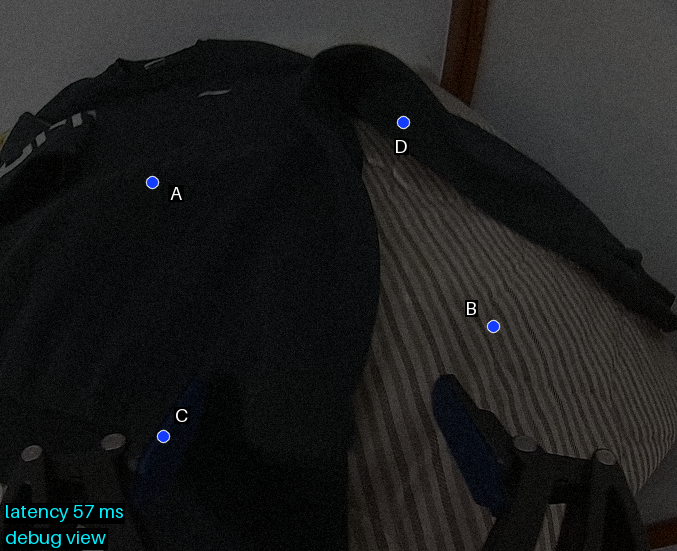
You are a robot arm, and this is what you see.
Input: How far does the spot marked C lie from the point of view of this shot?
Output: 69 mm from the camera.
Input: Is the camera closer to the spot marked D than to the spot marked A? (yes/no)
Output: No
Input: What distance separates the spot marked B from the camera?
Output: The depth is 168 mm.
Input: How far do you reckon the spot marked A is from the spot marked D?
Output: Straight line: 211 mm.
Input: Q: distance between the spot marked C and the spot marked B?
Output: Approximately 169 mm.
